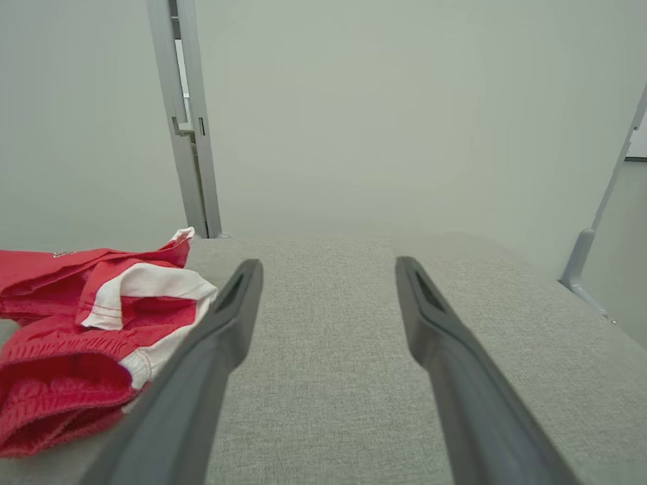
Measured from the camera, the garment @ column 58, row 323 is 0.226m away.
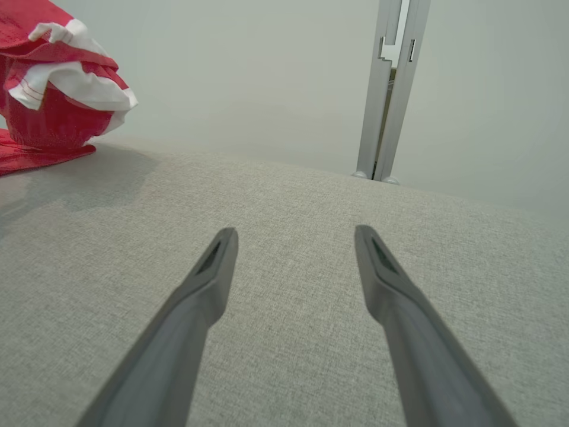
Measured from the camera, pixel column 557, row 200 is 0.524m away.
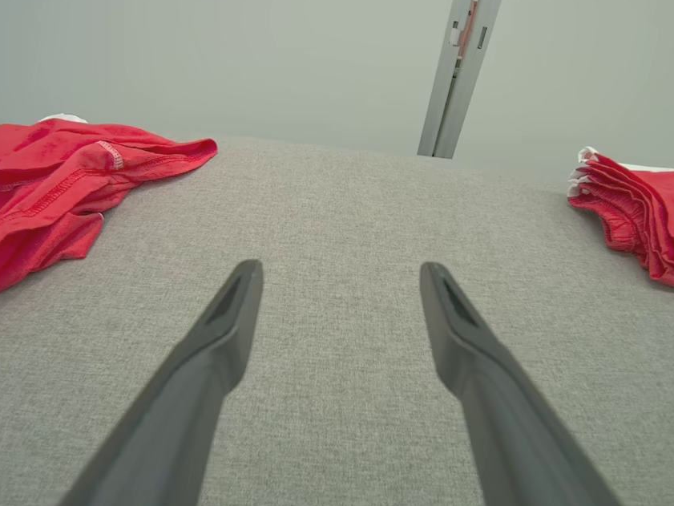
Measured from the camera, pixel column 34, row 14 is 0.662m away.
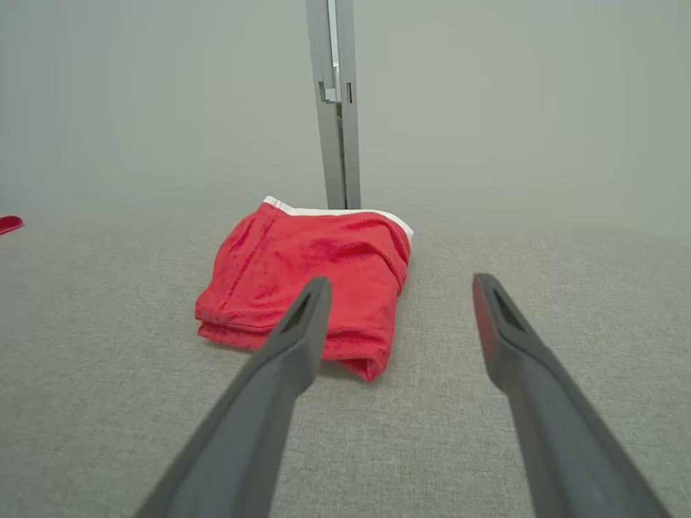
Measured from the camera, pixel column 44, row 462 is 0.214m away.
